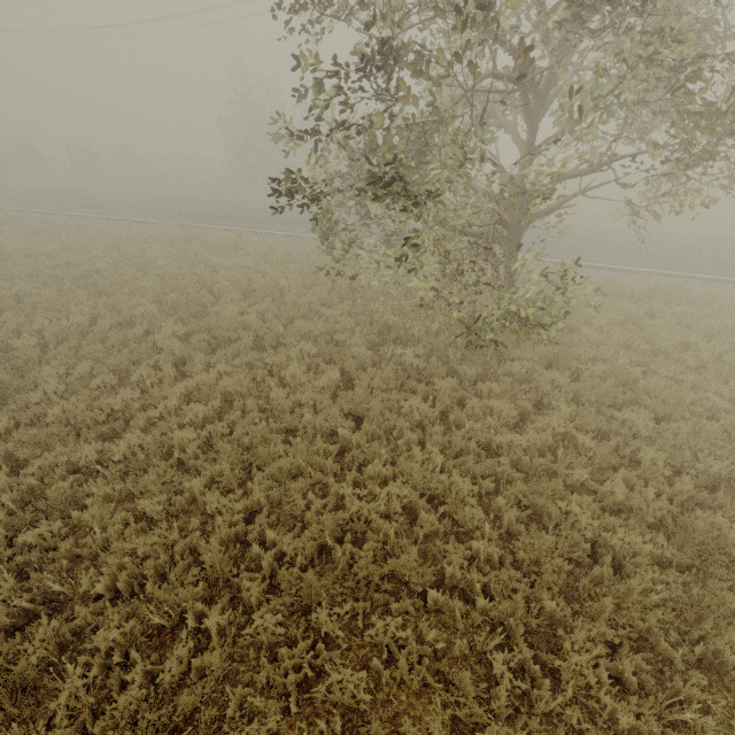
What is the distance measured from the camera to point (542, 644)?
4.31m

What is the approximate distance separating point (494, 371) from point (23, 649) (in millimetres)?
8746

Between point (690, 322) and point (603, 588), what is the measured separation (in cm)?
974

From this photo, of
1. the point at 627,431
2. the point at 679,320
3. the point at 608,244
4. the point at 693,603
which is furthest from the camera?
the point at 608,244

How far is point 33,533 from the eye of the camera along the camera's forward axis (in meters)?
4.96

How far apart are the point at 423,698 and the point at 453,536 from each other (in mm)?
1787

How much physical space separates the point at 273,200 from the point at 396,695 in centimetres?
2817

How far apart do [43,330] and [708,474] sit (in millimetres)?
15512

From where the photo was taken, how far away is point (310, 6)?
18.8 ft

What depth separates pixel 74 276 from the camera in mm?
13477

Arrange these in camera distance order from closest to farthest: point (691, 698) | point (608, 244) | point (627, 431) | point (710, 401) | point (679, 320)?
point (691, 698), point (627, 431), point (710, 401), point (679, 320), point (608, 244)

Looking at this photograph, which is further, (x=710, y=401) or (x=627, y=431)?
(x=710, y=401)

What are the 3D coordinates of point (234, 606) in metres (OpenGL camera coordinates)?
(-1.67, -3.02, -4.63)

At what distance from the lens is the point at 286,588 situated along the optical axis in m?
4.51

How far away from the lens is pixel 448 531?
544cm

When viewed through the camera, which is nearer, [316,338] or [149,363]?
[149,363]

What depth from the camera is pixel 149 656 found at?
420 cm

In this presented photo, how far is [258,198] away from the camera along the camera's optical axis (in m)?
26.8

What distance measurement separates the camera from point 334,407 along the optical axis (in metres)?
7.42

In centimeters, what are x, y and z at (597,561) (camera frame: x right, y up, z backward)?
(321, -270, -513)

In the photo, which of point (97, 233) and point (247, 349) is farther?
point (97, 233)

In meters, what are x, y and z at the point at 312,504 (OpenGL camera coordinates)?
(-0.86, -2.16, -5.77)

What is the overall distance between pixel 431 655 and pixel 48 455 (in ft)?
21.2
